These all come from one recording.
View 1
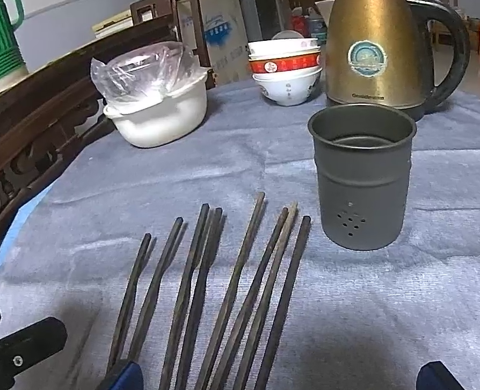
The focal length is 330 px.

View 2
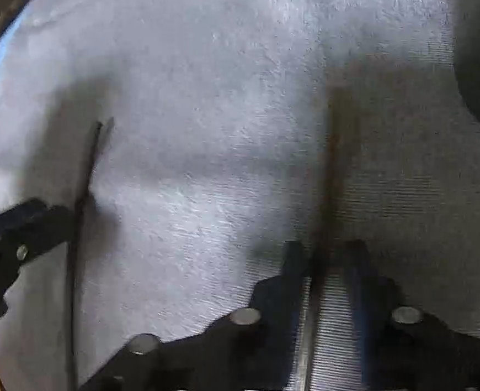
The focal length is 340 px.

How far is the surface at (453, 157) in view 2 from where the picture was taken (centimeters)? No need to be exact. 11
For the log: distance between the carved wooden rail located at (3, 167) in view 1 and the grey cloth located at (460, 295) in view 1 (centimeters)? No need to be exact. 67
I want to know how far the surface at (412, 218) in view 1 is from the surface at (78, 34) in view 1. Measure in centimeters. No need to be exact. 211
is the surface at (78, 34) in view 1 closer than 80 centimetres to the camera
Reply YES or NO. NO
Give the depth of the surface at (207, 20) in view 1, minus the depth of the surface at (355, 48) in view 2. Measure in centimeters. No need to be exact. 177
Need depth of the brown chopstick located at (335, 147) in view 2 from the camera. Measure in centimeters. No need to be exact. 14
